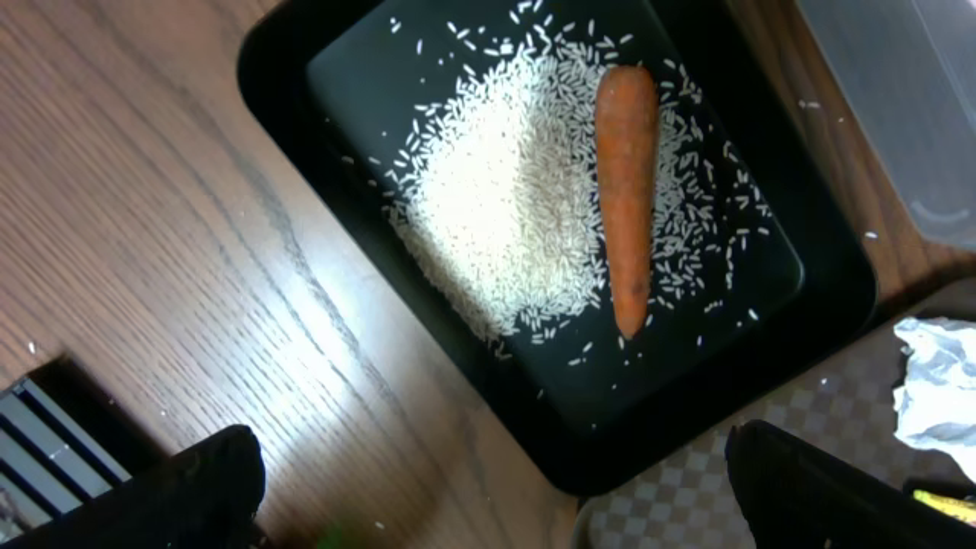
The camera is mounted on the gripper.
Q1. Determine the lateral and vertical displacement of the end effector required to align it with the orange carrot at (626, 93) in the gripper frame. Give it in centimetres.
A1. 5.9 cm to the right, 4.8 cm up

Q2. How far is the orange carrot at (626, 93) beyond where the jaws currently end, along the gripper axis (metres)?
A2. 0.159 m

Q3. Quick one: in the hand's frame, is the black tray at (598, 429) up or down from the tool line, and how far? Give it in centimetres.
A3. 13.3 cm down

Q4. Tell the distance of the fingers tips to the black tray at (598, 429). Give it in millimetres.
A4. 207 mm

